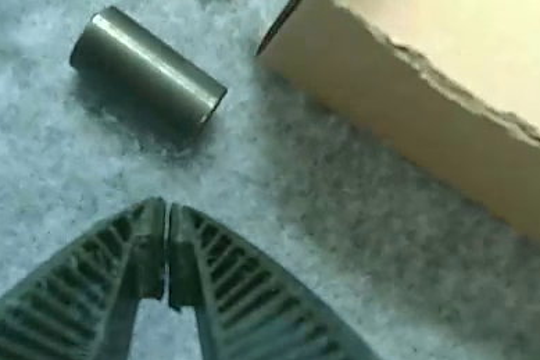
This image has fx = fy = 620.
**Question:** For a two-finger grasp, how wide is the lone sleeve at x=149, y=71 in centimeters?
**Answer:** about 1.6 centimeters

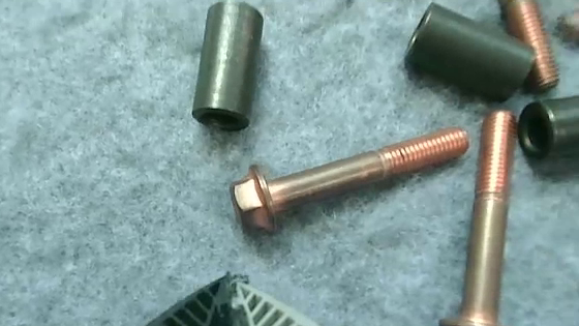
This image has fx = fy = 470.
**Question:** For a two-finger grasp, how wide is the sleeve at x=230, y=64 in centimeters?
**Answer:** about 1.7 centimeters

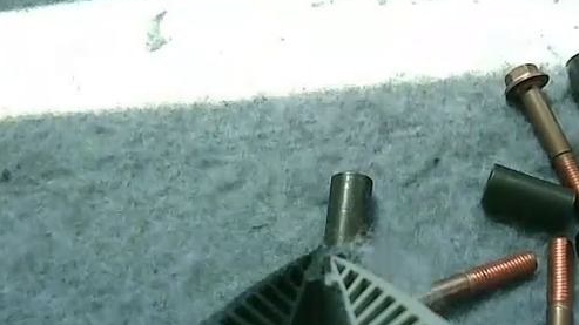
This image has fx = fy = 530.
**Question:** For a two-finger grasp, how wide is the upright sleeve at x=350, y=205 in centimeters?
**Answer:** about 1.8 centimeters

